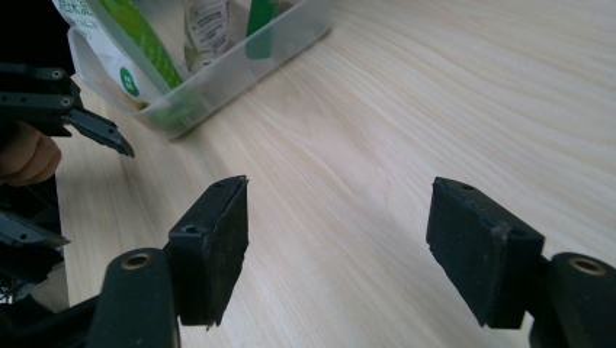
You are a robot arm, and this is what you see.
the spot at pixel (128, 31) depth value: 10.0 inches
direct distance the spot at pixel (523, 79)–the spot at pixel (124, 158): 14.6 inches
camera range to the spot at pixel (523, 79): 9.2 inches
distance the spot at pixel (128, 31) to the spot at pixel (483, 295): 11.7 inches
